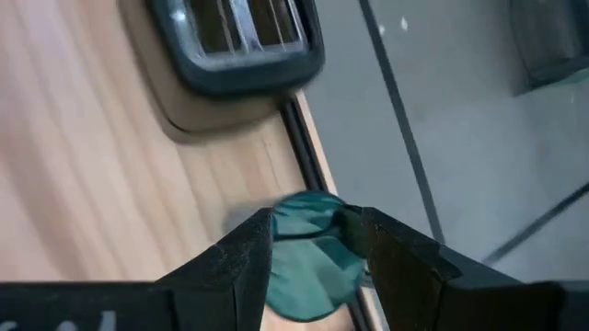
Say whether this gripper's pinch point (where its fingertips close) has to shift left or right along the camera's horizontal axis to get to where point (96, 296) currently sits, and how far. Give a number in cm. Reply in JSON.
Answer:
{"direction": "left", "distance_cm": 3.3}

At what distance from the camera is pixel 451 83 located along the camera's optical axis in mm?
1911

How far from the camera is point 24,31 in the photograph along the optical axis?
28.7 cm

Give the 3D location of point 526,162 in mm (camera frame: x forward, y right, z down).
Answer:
(2206, 1766, -39)

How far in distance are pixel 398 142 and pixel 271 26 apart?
156.2 cm

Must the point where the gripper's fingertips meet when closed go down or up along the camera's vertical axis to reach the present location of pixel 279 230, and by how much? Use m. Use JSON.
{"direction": "down", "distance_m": 0.027}

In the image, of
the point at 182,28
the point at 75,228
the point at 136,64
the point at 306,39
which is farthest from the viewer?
the point at 136,64

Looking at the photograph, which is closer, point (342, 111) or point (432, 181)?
point (342, 111)

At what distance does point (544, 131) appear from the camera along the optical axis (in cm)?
233.9

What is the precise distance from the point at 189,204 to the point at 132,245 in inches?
2.77

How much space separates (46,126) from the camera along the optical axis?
28.8cm

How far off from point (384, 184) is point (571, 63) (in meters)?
1.908

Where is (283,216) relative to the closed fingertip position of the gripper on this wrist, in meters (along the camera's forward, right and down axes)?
(0.108, -0.016, 0.017)

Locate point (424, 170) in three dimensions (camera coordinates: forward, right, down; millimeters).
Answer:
(1739, 782, 18)

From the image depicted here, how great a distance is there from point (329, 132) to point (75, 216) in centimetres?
126.1

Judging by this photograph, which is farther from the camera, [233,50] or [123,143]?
[123,143]

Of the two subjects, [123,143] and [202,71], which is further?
[123,143]

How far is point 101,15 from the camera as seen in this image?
31.6cm

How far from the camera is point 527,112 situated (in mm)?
2263

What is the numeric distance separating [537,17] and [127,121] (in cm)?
301.8

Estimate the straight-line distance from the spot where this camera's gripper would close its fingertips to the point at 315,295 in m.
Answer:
0.132

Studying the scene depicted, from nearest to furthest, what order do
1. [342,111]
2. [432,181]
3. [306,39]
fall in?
1. [306,39]
2. [342,111]
3. [432,181]

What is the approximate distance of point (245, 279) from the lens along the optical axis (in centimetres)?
6.7

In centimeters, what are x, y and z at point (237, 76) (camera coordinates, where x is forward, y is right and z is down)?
(21.1, -3.8, -6.5)

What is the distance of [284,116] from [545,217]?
2729mm

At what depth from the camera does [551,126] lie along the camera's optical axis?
239.4 centimetres

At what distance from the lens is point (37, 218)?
0.914 ft
